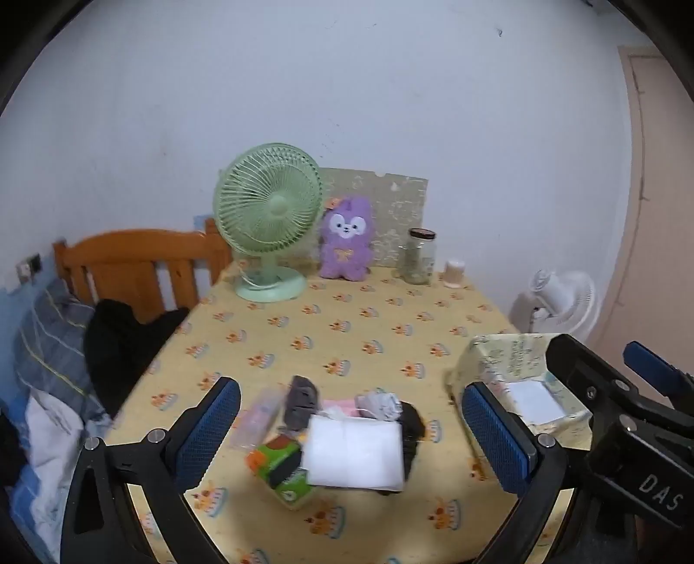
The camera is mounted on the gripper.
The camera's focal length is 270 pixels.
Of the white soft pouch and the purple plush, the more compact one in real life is the white soft pouch.
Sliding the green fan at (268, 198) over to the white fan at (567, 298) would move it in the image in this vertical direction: down.
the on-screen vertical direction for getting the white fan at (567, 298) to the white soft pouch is down
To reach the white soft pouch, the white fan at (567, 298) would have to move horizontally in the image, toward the left.
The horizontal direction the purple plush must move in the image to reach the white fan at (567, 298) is right.
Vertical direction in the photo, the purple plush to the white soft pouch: down.
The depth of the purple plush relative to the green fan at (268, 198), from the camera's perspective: farther.
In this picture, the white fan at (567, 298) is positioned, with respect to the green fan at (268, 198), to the right.
